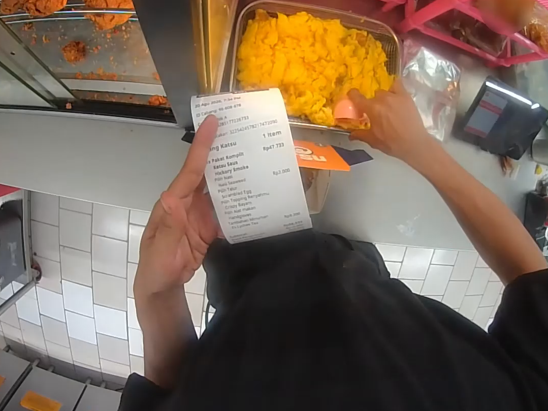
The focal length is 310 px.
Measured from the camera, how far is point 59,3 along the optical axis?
0.629 feet

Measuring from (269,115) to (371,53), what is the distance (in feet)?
1.187

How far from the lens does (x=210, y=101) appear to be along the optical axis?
0.256m

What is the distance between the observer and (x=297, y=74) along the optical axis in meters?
0.478

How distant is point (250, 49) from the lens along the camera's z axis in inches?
18.04

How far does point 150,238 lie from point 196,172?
0.067 m

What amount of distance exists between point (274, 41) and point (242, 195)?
33.5 cm

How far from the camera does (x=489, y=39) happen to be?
1.624 ft

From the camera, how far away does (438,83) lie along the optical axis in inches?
21.68

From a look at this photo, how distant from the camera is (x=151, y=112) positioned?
0.410 metres

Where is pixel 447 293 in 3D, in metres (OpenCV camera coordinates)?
(1.040, 0.538, 1.626)

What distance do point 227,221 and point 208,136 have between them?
0.078 m

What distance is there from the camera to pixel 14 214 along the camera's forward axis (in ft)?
3.805

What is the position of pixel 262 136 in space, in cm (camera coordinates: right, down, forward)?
(-0.9, -5.6, 25.1)

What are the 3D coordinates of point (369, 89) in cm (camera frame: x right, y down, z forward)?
(16.9, -20.3, 50.8)

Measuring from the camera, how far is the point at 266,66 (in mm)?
475
